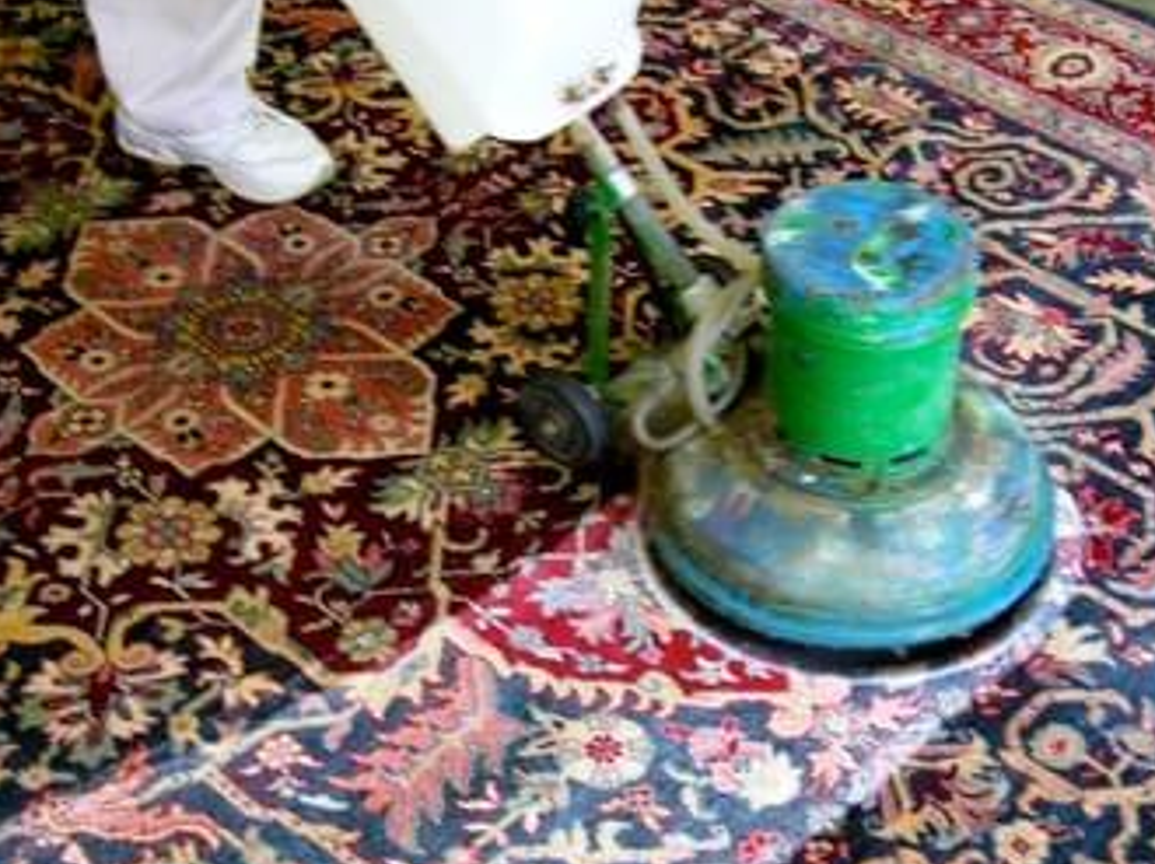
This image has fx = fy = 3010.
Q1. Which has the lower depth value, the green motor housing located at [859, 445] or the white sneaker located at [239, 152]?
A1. the green motor housing

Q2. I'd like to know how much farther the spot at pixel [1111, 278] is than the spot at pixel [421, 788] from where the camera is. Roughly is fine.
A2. 0.5m

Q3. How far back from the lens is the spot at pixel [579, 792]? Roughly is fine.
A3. 2.9m

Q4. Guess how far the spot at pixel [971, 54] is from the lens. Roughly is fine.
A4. 3.8m

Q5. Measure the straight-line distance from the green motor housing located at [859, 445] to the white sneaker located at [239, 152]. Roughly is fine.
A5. 1.0m

